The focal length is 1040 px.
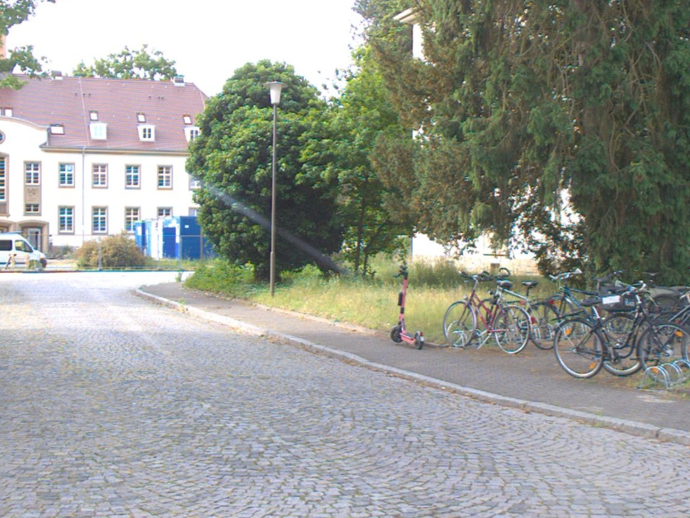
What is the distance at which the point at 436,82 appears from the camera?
23.5m

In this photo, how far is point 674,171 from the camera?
2118 cm

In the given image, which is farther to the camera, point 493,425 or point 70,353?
point 70,353

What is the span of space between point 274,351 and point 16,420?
700cm

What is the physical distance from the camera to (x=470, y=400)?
11368 mm

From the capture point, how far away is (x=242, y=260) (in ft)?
102

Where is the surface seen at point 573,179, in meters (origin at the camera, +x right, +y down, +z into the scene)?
(4.51, -1.49, 20.72)

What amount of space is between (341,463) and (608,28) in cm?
1727

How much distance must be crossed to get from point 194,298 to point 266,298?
4271 mm

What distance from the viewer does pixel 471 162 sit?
21.9m

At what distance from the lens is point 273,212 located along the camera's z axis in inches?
1061

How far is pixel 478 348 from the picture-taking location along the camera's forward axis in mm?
15955

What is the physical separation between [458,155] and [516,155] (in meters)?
1.26

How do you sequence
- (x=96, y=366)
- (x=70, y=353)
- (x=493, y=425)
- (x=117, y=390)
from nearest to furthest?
(x=493, y=425) → (x=117, y=390) → (x=96, y=366) → (x=70, y=353)

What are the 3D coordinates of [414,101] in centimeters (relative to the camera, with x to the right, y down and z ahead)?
(161, -348, 2417)

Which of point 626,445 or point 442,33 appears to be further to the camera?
point 442,33

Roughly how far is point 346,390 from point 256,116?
64.3 ft

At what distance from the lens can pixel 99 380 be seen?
1197 centimetres

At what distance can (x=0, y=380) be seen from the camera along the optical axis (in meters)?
12.2

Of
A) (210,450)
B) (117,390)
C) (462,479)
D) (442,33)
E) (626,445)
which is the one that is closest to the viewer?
(462,479)

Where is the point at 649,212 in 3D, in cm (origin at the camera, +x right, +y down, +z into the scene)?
(593, -88, 2056)

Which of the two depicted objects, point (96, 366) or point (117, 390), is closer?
point (117, 390)

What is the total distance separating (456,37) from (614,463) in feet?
56.5
